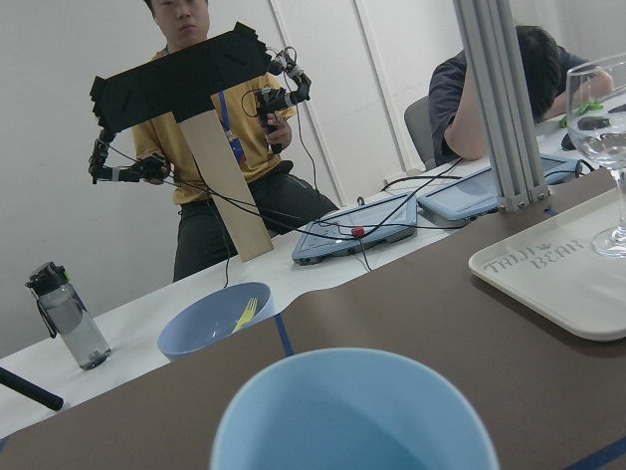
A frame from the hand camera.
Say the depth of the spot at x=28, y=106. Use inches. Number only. 84.2
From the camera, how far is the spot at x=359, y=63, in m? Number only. 2.473
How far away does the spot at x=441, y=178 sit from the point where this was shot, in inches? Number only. 48.0
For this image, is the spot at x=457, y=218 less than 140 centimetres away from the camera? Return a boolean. True
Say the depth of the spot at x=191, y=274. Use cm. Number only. 139.9
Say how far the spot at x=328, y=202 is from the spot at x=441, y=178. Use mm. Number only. 415
